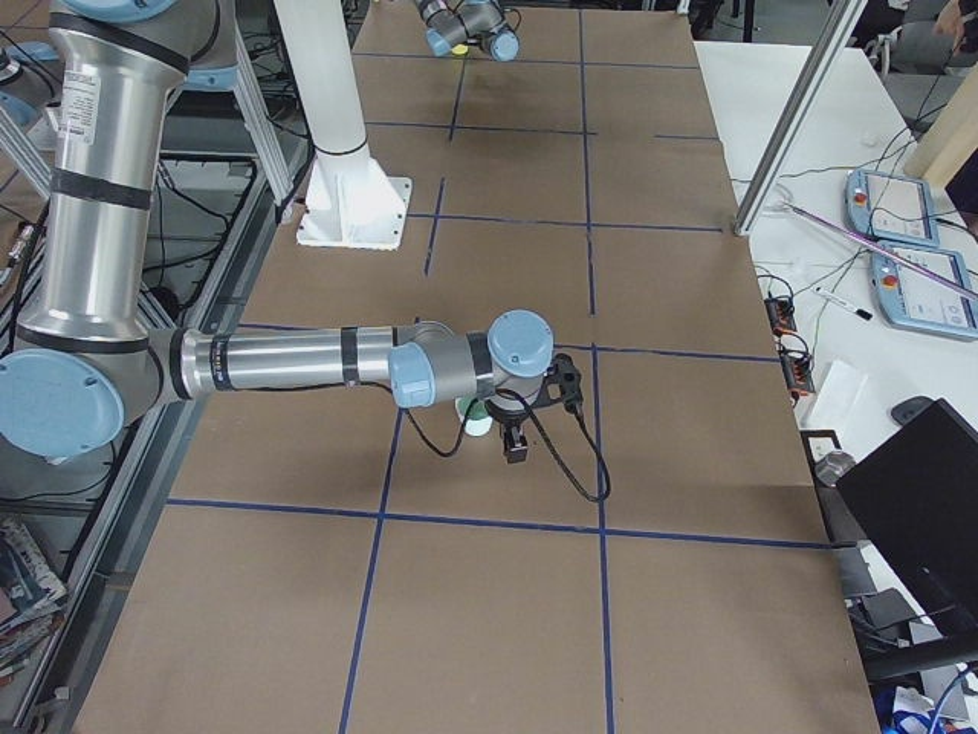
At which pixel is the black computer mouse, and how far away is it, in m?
(902, 412), 1.218 m
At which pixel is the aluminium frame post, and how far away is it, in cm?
(793, 130), 118.5 cm
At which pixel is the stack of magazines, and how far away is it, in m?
(32, 595), 1.519 m
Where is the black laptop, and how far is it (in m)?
(913, 503), 0.841 m
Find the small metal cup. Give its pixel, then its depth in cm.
(832, 467), 108.8 cm
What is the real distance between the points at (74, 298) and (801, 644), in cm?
110.3
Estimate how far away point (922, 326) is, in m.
1.38
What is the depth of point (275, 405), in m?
1.15
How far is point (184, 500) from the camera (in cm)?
103.6
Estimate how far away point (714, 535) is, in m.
1.00
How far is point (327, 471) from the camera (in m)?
1.07
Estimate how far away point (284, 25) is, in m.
1.06
